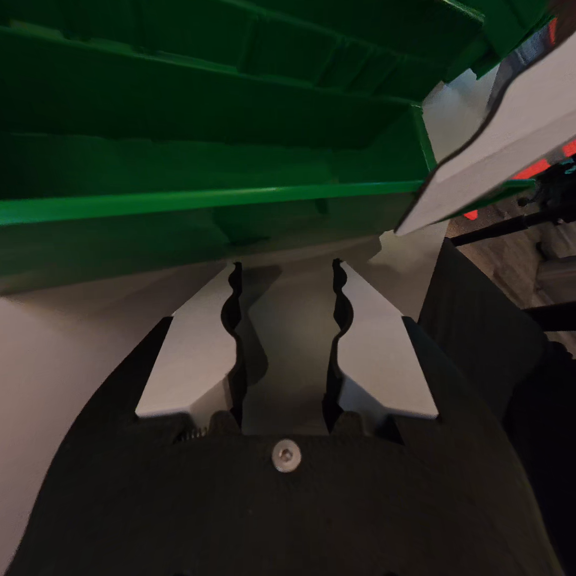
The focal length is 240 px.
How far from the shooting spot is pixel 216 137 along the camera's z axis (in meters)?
0.16

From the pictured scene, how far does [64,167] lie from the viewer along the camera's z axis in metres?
0.12

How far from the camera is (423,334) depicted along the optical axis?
8.3 centimetres

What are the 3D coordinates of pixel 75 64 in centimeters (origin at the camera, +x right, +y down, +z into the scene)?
(-8.8, -9.2, 10.0)

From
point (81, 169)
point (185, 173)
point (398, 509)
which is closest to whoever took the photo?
point (398, 509)

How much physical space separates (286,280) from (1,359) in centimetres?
14.9

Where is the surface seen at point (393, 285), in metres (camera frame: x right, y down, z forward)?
(0.097, -0.002, 0.222)

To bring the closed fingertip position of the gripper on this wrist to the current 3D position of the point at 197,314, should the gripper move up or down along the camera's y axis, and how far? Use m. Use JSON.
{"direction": "down", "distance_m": 0.026}

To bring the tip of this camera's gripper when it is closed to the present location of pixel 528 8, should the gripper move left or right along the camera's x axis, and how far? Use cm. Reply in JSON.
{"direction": "right", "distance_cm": 23.1}

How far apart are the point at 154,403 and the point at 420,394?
7.0 centimetres

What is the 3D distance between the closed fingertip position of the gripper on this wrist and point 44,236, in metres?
0.11

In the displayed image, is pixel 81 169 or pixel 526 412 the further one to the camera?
pixel 526 412

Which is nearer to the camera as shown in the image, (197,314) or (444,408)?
(444,408)

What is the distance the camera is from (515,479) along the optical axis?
0.05 metres

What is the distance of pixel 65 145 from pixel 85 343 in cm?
10.3

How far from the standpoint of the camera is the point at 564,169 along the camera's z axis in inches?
76.78

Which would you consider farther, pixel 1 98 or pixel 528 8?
pixel 528 8

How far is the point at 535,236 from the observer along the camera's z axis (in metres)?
2.00

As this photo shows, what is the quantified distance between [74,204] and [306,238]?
0.12 m

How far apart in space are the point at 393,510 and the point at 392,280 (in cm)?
20.2

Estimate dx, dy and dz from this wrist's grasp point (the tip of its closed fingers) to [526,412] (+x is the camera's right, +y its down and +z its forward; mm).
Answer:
(252, 147, 104)

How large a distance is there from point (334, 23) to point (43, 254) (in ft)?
0.50

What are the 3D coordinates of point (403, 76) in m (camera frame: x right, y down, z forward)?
(0.075, -0.136, 0.155)

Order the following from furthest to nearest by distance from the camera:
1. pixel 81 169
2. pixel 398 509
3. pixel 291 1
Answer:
pixel 81 169 > pixel 291 1 > pixel 398 509

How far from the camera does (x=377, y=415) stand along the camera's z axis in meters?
0.06

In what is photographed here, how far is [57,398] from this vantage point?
115 millimetres

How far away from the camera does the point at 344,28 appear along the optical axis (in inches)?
4.60
